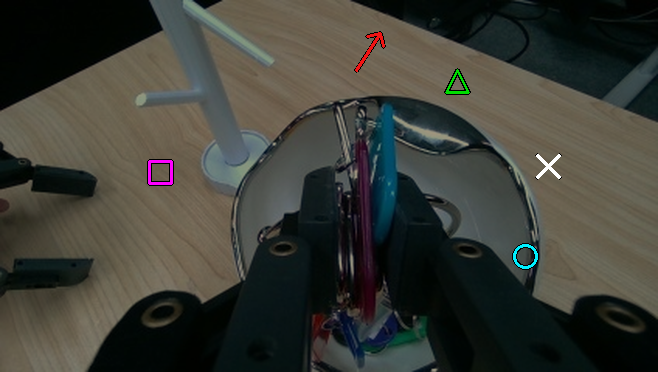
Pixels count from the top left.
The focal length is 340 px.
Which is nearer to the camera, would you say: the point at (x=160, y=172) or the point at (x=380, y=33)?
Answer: the point at (x=160, y=172)
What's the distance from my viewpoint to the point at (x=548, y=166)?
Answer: 10.2 inches
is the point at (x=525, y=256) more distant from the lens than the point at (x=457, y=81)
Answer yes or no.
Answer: no
